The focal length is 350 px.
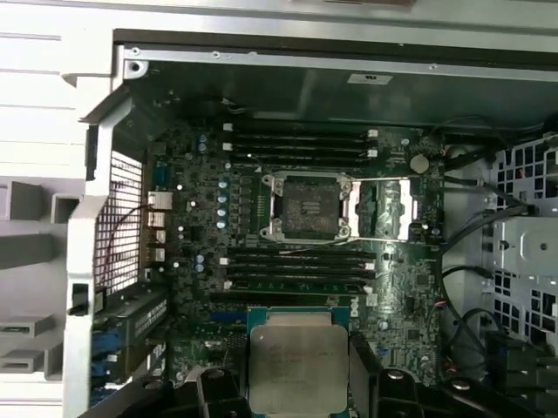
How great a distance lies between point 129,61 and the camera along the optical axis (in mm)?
214

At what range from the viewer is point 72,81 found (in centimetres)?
22.1

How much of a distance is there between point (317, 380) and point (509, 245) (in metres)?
0.228

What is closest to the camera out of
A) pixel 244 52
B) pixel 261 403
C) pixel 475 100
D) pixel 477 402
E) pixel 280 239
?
pixel 477 402

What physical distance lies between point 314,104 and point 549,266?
0.243 m

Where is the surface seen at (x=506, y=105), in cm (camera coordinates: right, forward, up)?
(19.2, 28.8, 9.0)

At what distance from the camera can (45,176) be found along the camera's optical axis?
37.6cm

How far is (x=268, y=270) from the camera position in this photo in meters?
0.358

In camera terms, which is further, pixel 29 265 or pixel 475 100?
pixel 29 265

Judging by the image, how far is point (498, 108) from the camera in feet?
0.976

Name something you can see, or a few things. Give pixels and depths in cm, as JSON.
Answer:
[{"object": "cpu", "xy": [298, 359], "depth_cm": 14.9}]

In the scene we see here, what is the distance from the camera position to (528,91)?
246 mm

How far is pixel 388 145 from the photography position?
36.7 cm

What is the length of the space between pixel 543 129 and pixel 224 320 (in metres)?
0.372

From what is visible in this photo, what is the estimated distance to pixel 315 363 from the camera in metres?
0.149

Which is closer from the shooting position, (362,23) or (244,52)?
(244,52)

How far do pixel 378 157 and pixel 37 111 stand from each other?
14.84 inches

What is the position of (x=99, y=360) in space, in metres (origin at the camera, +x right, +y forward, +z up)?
(-0.124, 0.240, -0.103)
